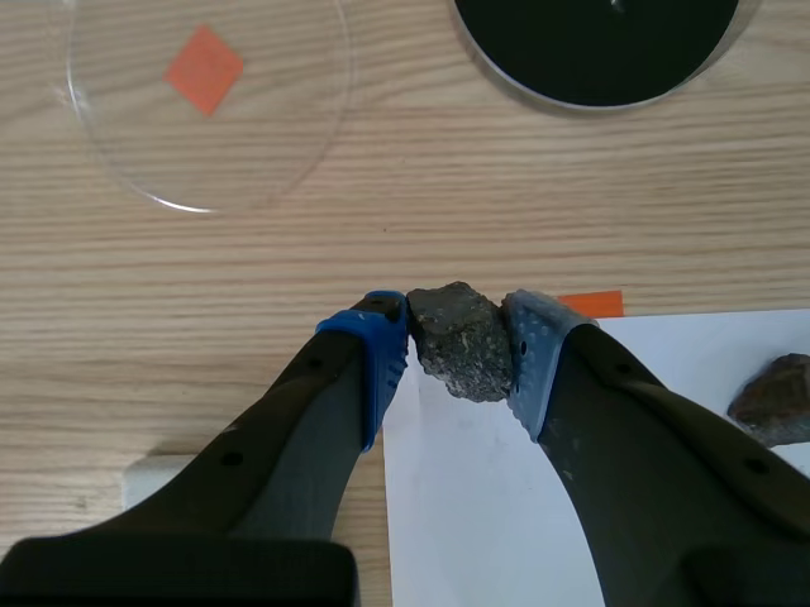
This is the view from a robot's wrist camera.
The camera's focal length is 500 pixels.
Operator: how wide would u say the orange tape square @ x=206, y=68 is
(in millimeters)
Robot: approx. 19 millimetres
Operator: Depth estimate for the orange tape square @ x=206, y=68, please. (in millimeters)
Robot: approx. 155 millimetres
